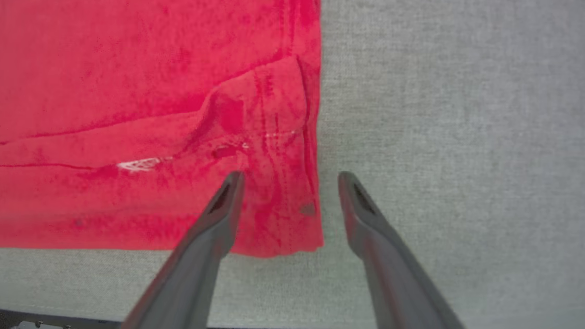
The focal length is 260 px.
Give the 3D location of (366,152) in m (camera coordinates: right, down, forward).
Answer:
(0.035, -0.006, 0.123)

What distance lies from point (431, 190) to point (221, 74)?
0.376 ft

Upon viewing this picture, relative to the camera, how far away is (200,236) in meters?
0.075

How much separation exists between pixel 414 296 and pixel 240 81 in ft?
0.316

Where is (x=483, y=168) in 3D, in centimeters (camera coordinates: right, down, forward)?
(9.4, 0.2, 12.5)

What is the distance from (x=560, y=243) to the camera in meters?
0.131

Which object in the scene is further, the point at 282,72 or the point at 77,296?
the point at 77,296

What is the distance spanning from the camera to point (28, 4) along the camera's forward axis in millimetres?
112

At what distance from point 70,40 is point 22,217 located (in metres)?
0.090

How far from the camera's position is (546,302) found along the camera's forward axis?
5.34 inches

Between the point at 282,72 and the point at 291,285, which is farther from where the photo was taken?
the point at 291,285

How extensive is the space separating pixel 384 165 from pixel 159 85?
0.368 ft

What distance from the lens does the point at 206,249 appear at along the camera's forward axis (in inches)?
2.90

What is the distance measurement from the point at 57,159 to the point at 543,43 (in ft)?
0.788

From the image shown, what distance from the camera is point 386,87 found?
120 millimetres

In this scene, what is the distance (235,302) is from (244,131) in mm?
94

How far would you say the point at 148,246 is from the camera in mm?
126

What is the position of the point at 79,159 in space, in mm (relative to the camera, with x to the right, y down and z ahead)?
(-97, -2, 111)

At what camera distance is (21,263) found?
0.127m

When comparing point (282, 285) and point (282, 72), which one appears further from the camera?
point (282, 285)

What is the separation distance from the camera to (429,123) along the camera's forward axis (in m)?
0.122
